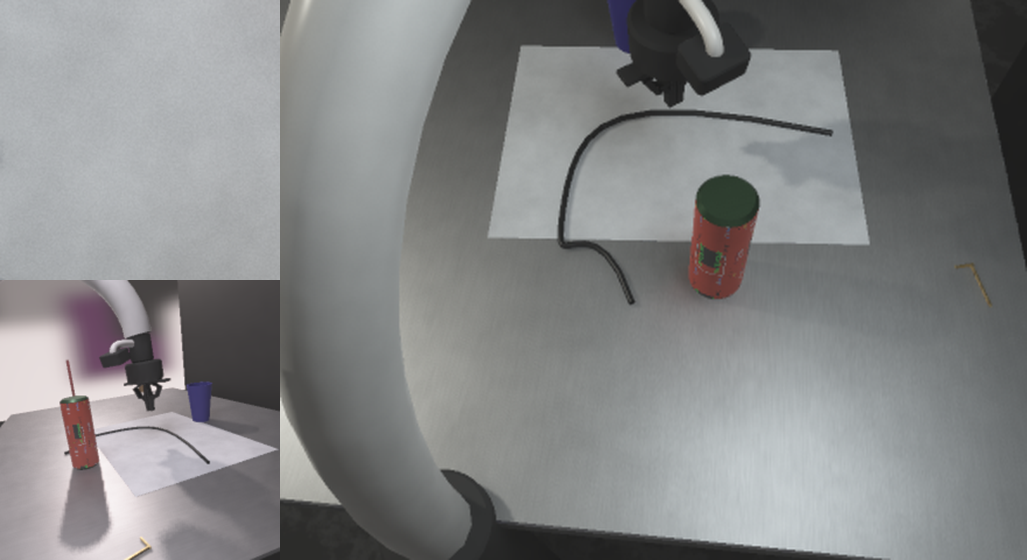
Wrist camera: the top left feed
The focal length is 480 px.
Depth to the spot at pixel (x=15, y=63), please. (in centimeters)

Roughly 18.6 centimeters from the viewpoint.

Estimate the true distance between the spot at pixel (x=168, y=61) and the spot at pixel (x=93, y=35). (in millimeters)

Roughly 29 millimeters.

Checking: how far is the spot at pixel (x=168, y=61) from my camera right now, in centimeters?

17.8 centimeters or so.

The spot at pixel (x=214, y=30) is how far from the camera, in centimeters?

It's 17.5 centimeters away.

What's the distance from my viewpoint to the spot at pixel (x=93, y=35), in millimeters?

181 millimeters from the camera.

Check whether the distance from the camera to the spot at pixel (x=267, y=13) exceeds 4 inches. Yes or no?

Yes

